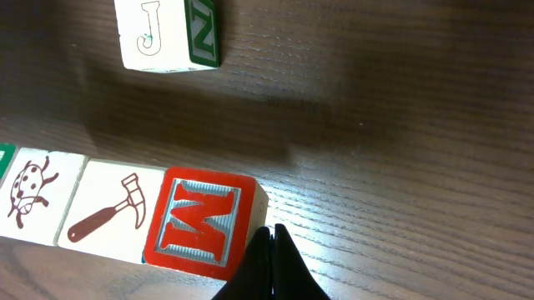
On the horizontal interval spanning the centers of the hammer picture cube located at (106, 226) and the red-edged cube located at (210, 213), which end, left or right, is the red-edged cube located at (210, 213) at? right
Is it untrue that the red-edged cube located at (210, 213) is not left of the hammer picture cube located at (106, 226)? no
